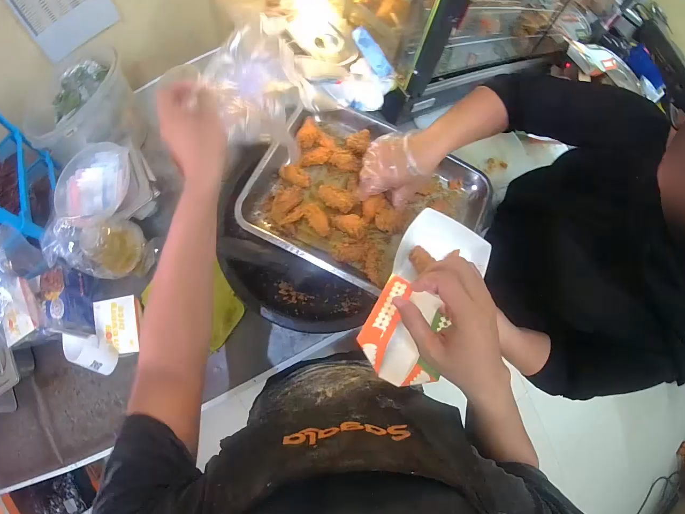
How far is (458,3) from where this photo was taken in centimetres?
37.3

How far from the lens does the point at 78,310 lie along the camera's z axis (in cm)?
49.1

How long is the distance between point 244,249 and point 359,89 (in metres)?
0.369

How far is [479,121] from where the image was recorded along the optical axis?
456mm

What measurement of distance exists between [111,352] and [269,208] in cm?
41.2

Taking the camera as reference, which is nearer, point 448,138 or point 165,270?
point 165,270

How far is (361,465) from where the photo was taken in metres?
0.194

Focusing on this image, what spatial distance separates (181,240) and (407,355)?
275 millimetres

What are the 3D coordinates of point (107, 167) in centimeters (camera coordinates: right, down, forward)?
(-45.2, -17.7, 50.2)

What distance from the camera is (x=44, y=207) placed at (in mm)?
567

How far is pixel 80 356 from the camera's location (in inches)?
17.08

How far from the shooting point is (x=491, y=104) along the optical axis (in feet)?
1.491

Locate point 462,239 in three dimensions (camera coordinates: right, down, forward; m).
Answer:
(0.178, -0.026, 0.468)

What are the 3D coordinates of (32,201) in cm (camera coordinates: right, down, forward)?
(-81.7, -15.4, 57.1)

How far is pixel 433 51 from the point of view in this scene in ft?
1.580

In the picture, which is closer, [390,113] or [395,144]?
[395,144]

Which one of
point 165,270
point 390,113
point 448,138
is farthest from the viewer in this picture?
point 390,113

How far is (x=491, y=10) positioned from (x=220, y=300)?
34.97 inches

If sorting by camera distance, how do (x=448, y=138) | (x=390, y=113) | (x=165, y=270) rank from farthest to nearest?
(x=390, y=113), (x=448, y=138), (x=165, y=270)

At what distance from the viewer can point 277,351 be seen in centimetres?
58.9

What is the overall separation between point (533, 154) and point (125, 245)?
92.6 cm

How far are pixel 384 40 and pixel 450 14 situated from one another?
0.240 m

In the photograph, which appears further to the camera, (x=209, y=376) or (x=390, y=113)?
(x=390, y=113)
